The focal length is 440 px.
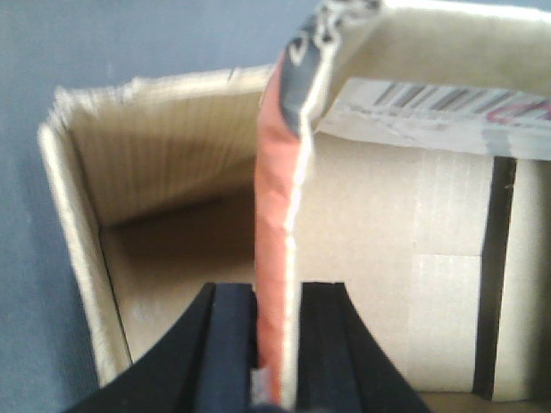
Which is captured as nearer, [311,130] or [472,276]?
[311,130]

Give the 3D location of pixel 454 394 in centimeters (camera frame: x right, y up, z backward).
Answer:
(11.3, -11.9, -28.9)

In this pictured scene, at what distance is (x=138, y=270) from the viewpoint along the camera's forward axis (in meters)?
0.385

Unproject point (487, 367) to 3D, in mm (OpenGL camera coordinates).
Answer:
(133, -101, -288)

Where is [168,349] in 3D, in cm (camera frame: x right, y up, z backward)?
(-2.0, -2.6, -8.2)

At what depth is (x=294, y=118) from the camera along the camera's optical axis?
0.284 feet

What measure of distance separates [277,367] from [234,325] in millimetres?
14

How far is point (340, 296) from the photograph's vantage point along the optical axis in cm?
9.8

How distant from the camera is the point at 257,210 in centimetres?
10.0

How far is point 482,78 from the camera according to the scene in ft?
0.362

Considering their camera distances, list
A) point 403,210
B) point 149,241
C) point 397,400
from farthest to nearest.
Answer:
point 149,241 → point 403,210 → point 397,400

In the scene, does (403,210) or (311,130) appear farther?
(403,210)

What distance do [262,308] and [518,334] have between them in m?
0.258

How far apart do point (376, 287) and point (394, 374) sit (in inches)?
7.66

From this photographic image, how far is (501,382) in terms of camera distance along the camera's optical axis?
0.942 ft

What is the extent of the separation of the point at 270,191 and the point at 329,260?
0.166m

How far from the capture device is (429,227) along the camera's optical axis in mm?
270

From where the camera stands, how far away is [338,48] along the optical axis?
0.088 m

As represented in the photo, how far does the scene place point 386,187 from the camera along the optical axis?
25.7 centimetres

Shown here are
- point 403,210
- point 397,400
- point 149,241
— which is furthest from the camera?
point 149,241

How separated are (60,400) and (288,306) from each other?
353 mm

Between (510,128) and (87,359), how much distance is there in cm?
35.2
